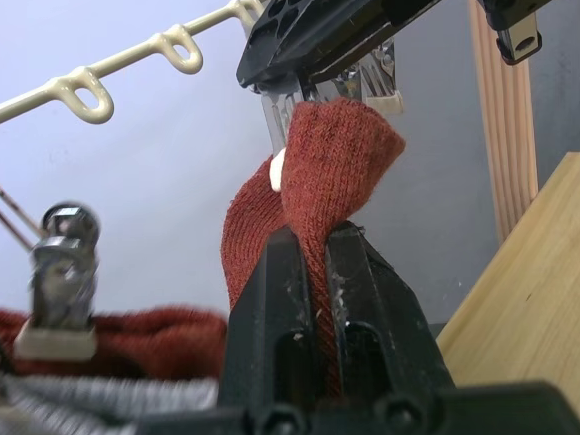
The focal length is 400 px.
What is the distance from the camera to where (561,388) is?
24.1 centimetres

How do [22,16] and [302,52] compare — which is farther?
[22,16]

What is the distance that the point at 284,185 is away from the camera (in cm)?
9.5

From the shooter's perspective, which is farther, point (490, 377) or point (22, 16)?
point (22, 16)

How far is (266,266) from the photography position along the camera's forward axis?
77mm

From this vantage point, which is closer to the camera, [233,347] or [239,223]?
[233,347]

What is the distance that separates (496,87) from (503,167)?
0.08 m

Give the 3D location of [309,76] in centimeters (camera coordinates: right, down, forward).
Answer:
(0.6, -4.4, 12.2)

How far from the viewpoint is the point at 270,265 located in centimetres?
7.7

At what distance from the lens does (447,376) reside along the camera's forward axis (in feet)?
0.20

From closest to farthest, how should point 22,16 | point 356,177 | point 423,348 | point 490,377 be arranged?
point 423,348 < point 356,177 < point 490,377 < point 22,16

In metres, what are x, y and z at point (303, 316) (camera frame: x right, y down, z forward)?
(0.002, 0.017, 0.068)

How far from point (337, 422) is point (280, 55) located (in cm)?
9.9

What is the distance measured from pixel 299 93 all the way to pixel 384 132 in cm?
4.6

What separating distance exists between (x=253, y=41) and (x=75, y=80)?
65 mm

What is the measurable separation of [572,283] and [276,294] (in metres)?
0.31

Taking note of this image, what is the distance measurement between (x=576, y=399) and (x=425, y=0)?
0.25 metres

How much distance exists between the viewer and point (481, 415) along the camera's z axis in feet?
0.15

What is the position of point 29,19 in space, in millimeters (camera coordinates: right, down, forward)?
(-450, -342, 660)

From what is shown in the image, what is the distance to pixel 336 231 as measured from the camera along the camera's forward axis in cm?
8.7

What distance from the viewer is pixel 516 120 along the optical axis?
0.39 metres

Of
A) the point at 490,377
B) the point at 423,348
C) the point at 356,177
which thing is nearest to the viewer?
the point at 423,348

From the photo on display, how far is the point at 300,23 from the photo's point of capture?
4.23 inches
